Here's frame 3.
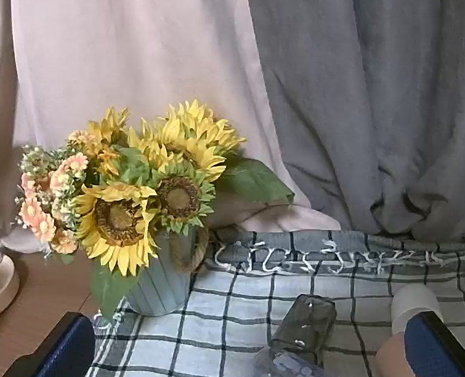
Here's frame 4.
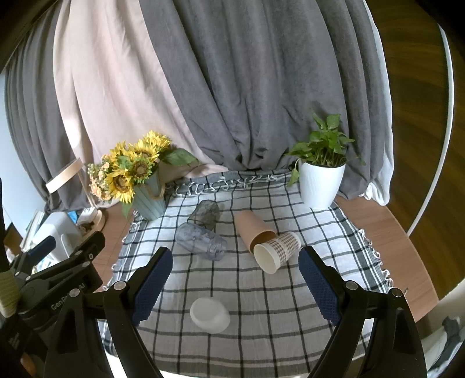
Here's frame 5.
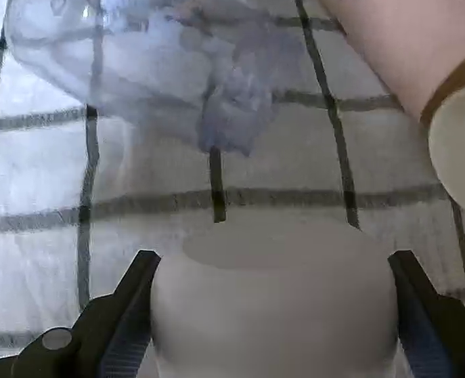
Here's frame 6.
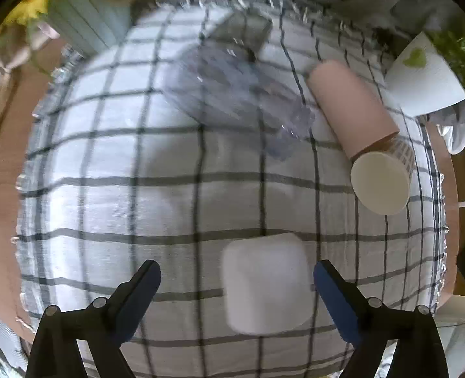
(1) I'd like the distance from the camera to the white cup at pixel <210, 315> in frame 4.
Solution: 25.5 centimetres
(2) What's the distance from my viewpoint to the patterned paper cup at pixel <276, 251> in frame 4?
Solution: 34.3 centimetres
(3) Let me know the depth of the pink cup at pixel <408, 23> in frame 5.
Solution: 16.0 centimetres
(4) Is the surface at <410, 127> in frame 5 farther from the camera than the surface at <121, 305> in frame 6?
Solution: yes
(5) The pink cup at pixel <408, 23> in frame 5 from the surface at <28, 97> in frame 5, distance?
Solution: 18.9 centimetres
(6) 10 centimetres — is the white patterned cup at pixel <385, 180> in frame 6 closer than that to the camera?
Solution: no
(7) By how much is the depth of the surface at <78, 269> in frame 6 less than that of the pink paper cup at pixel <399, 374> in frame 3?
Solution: 19.3 centimetres
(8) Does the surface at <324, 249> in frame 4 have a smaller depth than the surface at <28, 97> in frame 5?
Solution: no
